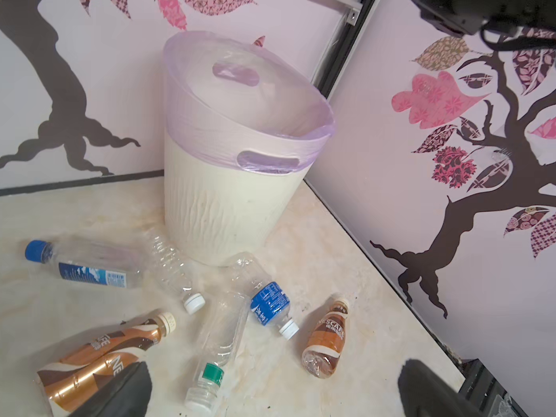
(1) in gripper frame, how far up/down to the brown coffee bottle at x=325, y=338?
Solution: The up/down offset of the brown coffee bottle at x=325, y=338 from the tool axis, in the gripper's frame, is 276mm down.
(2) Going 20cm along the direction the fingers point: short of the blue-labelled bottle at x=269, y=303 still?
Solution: yes
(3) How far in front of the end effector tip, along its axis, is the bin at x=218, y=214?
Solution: Moving straight along its axis, the tool tip reaches the level of the bin at x=218, y=214 after 320mm.
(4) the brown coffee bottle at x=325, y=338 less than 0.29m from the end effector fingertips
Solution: no
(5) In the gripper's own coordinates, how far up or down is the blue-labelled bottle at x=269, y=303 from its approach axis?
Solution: The up/down move of the end effector in its own frame that lines it up with the blue-labelled bottle at x=269, y=303 is 230mm down.
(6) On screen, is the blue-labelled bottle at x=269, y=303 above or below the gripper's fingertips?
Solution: The blue-labelled bottle at x=269, y=303 appears above the gripper's fingertips in the image.
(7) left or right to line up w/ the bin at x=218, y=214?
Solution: With respect to the fingers, the bin at x=218, y=214 is located on the left.
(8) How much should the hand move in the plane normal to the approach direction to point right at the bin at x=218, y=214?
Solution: To line the gripper up with the bin at x=218, y=214 in its own frame, it should move 84mm left and 83mm down.
